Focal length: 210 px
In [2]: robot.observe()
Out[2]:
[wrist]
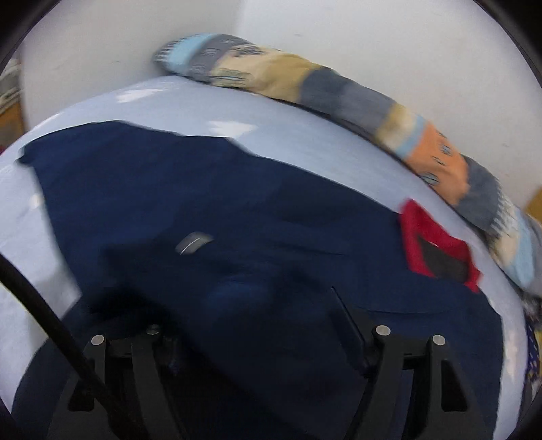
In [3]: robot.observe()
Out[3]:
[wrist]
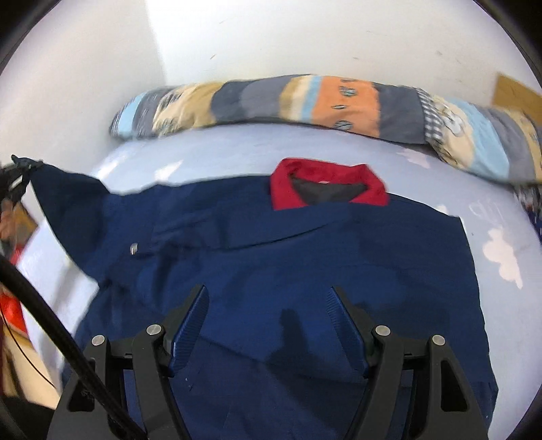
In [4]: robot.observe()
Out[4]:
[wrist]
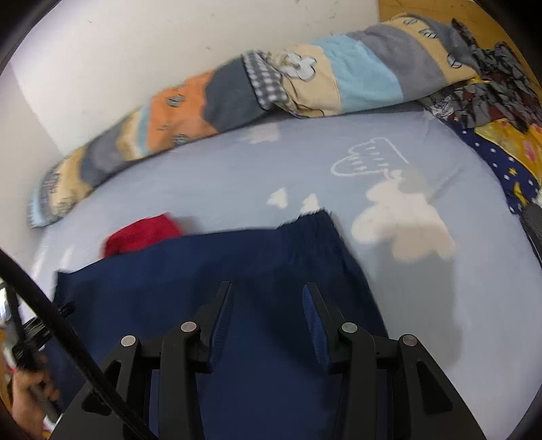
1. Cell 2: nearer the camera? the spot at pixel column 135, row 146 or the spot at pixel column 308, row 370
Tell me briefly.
Going with the spot at pixel column 308, row 370.
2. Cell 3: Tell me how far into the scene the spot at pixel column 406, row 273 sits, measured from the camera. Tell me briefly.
It's roughly 18.7 cm from the lens.
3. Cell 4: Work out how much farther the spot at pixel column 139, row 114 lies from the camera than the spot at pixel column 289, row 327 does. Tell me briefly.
The spot at pixel column 139, row 114 is farther by 24.6 cm.
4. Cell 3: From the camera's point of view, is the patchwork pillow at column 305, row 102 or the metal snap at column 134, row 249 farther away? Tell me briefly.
The patchwork pillow.
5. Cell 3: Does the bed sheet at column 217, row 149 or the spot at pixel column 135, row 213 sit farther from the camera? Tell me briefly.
The bed sheet at column 217, row 149 sits farther back.
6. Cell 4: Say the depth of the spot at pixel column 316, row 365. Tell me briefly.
Around 13.4 cm.
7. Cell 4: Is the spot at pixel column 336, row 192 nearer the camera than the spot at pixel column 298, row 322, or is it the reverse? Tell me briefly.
The spot at pixel column 298, row 322 is nearer.
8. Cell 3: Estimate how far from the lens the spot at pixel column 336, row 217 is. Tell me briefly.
23.7 cm.
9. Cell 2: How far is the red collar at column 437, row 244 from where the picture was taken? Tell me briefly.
The red collar at column 437, row 244 sits about 22.2 cm away.
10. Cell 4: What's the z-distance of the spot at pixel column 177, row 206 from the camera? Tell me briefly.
Looks like 30.9 cm.
